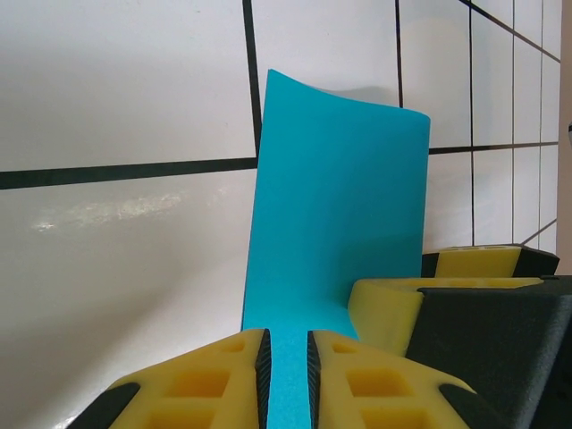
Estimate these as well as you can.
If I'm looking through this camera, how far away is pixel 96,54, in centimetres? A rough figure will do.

9 centimetres

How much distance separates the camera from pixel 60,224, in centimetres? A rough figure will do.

9 centimetres

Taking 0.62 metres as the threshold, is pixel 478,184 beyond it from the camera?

No

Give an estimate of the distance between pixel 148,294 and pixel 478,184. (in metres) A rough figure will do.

0.26 metres

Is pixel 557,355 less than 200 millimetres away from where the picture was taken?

Yes

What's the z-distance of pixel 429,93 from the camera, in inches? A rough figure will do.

8 inches

